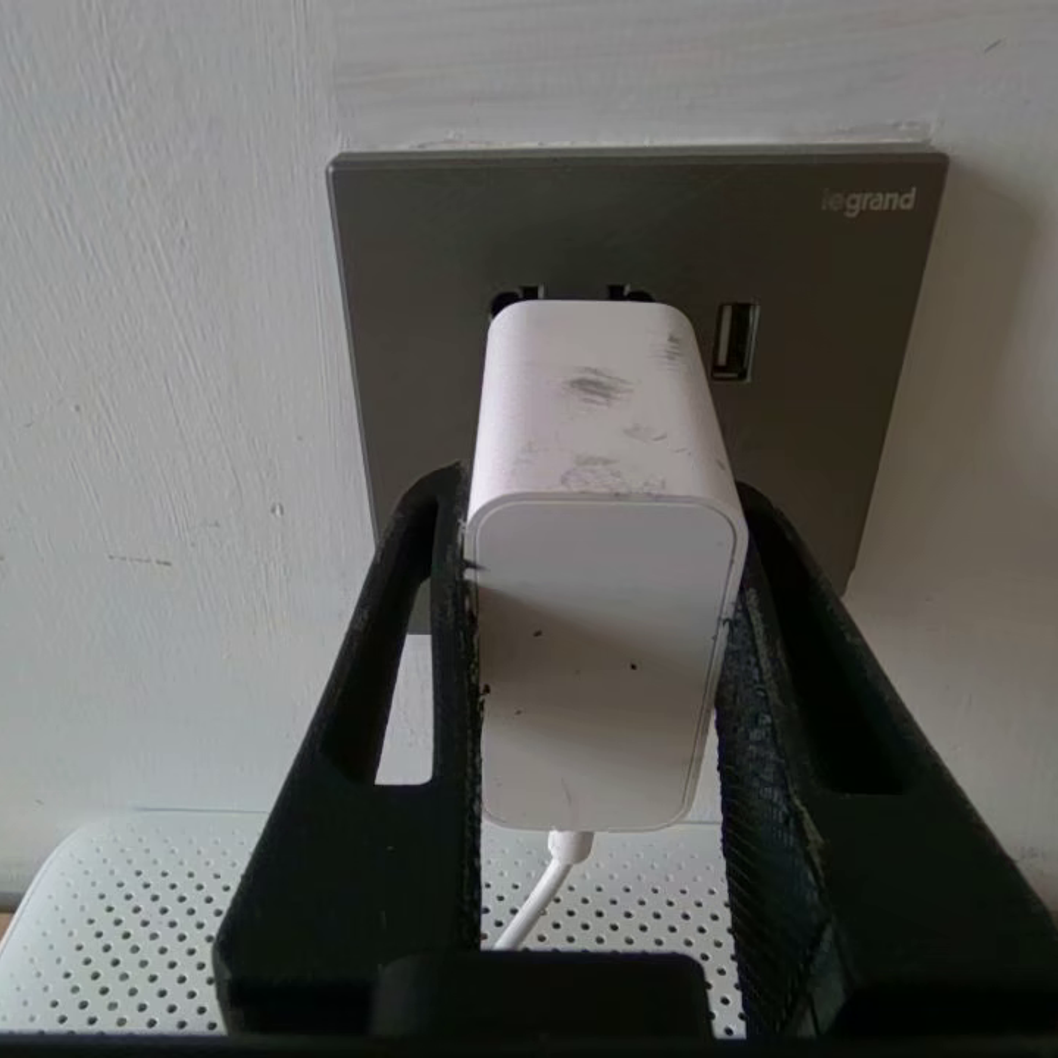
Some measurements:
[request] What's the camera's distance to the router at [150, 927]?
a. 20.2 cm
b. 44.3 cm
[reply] a
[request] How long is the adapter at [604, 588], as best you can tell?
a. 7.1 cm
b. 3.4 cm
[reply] a
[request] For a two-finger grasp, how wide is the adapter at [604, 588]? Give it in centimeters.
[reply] 2.9 cm
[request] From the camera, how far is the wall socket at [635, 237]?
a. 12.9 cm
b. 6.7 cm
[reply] a
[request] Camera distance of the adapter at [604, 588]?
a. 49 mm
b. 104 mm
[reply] b
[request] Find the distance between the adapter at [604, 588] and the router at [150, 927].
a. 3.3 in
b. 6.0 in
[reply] b
